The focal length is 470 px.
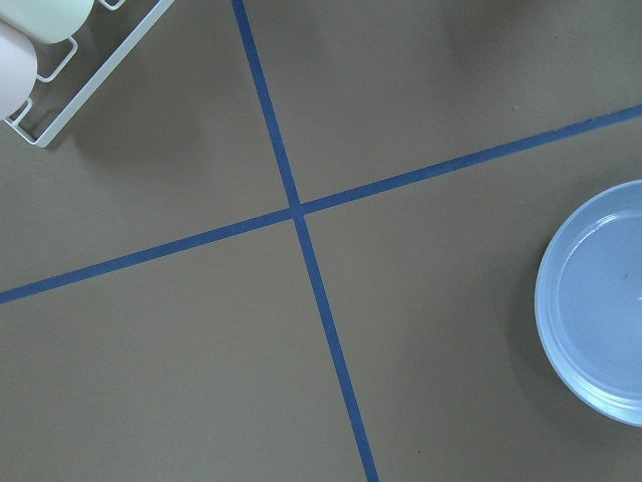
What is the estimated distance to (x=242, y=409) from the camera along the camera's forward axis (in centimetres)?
40.4

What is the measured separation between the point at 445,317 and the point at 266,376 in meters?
0.163

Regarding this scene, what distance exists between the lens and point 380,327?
402 millimetres

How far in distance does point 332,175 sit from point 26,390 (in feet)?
1.081

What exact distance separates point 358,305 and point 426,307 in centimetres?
5.8

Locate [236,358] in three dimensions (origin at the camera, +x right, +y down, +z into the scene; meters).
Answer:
(-0.074, 0.100, 0.405)

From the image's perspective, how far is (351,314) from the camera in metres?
0.403

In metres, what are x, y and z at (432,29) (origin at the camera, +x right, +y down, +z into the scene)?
(0.097, -0.186, 0.406)

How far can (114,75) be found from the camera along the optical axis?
1.358 feet

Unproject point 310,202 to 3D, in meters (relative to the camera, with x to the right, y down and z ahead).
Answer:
(-0.010, -0.036, 0.406)

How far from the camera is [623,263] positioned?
1.290 ft

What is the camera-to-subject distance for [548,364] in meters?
0.397

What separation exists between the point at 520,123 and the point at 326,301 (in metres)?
0.227

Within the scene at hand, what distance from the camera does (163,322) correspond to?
408mm

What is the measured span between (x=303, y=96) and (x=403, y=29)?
105mm

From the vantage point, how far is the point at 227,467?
1.321 ft

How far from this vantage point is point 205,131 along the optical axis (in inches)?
16.17

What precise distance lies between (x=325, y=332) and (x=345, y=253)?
2.78 inches
